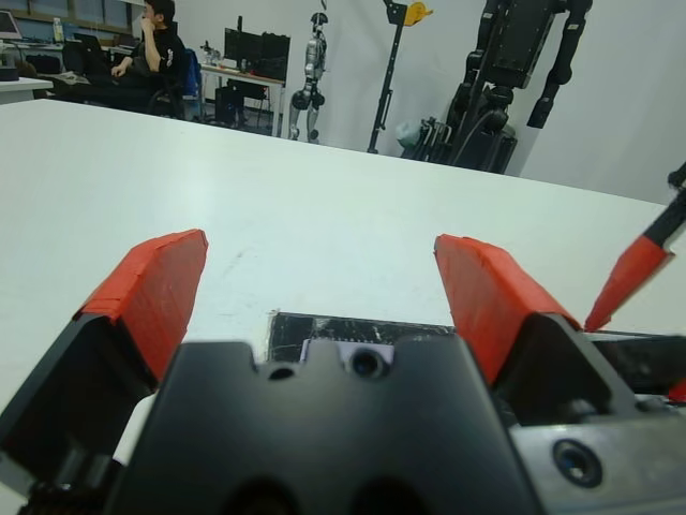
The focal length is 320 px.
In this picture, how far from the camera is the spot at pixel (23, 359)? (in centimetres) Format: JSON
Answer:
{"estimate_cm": 13.2}
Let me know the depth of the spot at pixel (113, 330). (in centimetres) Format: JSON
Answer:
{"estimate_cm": 7.3}
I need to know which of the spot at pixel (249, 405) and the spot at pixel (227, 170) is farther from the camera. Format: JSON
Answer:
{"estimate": "spot at pixel (227, 170)"}
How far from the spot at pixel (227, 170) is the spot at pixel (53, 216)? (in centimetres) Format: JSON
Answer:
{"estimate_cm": 20.9}
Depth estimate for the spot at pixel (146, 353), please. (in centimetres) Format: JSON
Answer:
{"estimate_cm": 8.3}
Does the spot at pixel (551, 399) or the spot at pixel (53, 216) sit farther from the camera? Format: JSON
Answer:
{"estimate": "spot at pixel (53, 216)"}
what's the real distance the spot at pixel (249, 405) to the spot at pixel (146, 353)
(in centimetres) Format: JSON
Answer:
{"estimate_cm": 4.8}
